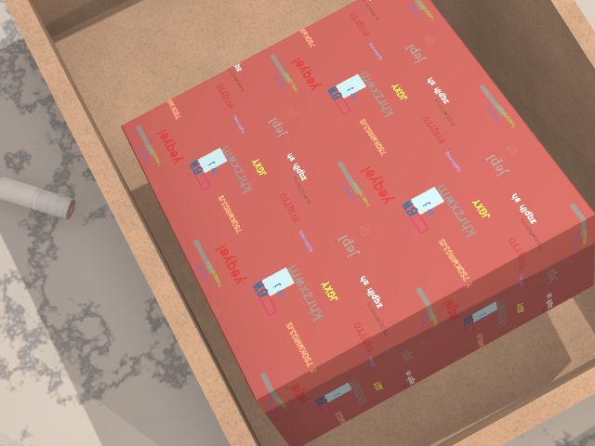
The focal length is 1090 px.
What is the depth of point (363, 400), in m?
0.596
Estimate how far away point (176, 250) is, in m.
0.701
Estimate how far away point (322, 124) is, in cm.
60.5
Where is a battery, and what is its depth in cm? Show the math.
Pixel: (36, 198)
Endpoints: (32, 208), (39, 187)
Size in the image = √((39 - 32)² + (208 - 187)²) = 22 px
Real size ≈ 1.4 cm
Depth = focal length · real size / size in the image = 1090 · 1.4 / 22 = 69.4 cm
